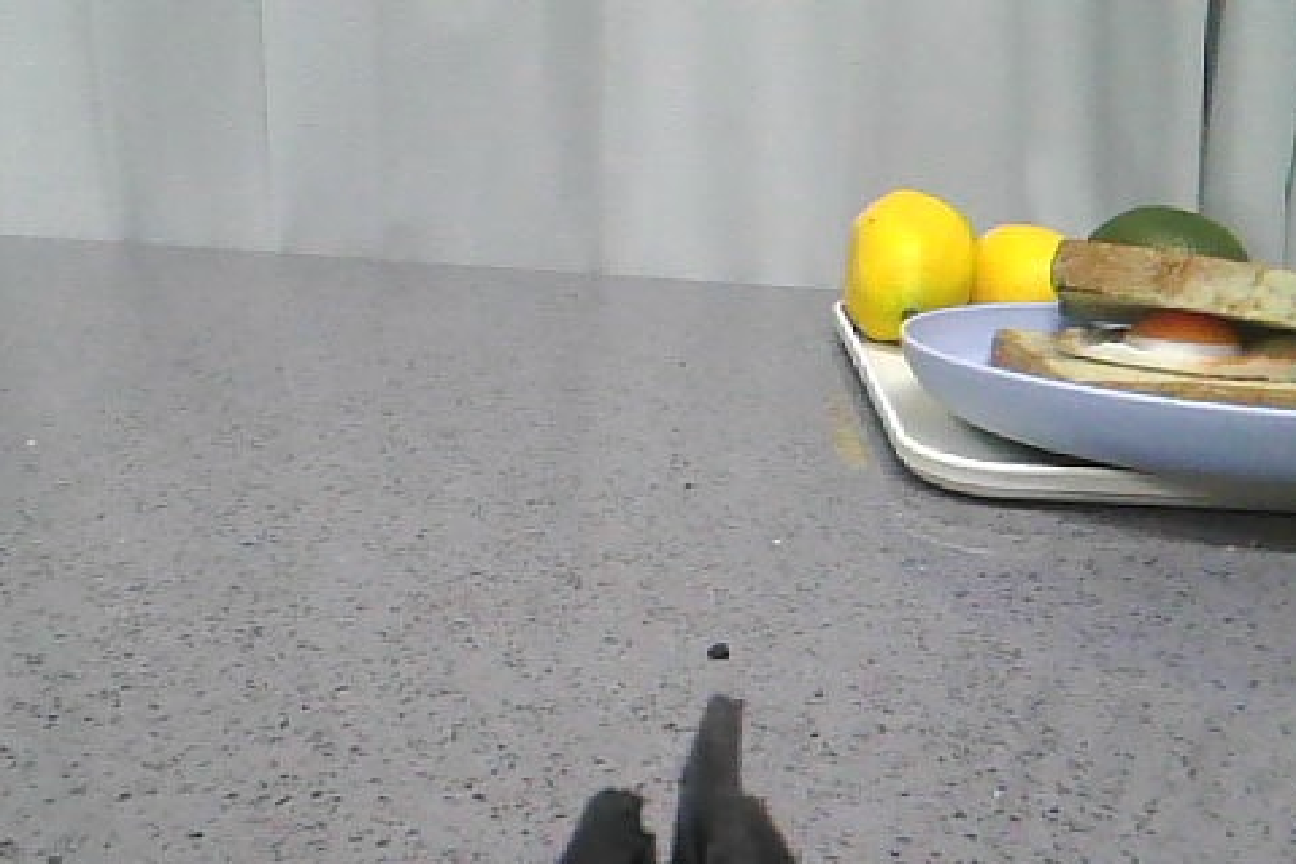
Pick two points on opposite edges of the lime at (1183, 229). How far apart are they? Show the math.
True size ~ 6.0 cm
Endpoints: (1108, 219), (1239, 238)
Apparent size = sqrt((1239 - 1108)**2 + (238 - 219)**2) = 132 px
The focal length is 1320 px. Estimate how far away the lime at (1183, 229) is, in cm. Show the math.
Depth = focal length * true size / apparent size = 1320 * 6.0 / 132 = 60.0 cm
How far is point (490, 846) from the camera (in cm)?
25.8
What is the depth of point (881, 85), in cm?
72.0
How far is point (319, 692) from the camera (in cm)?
30.8
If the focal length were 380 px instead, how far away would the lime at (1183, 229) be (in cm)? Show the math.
Depth = focal length * true size / apparent size = 380 * 6.0 / 132 = 17.3 cm
